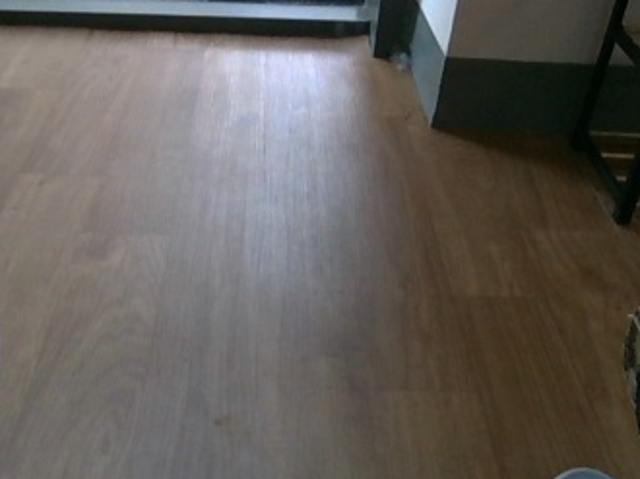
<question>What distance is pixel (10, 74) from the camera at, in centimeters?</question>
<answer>approx. 122.9 cm</answer>
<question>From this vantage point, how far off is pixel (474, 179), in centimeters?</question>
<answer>approx. 104.4 cm</answer>
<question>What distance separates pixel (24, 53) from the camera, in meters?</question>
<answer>approx. 1.308 m</answer>
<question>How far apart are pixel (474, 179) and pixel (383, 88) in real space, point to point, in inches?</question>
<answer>approx. 11.6 in</answer>
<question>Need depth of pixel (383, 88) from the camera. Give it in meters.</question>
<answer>approx. 1.265 m</answer>
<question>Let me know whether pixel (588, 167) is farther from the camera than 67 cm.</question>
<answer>yep</answer>
